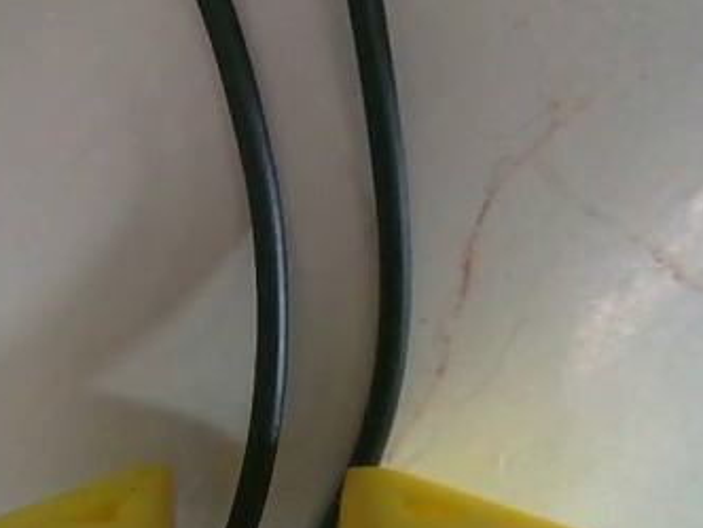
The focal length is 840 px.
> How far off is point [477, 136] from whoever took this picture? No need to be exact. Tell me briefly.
About 8 cm.
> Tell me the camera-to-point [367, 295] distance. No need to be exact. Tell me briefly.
Roughly 9 cm.
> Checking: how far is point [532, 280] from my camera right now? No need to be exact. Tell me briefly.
Close to 9 cm.
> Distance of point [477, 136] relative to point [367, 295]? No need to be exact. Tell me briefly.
roughly 2 cm
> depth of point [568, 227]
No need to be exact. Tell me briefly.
Looks like 9 cm.
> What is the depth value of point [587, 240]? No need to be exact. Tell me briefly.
Point [587, 240] sits about 9 cm away.
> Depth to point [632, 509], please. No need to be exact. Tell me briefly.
Point [632, 509] sits about 10 cm away.
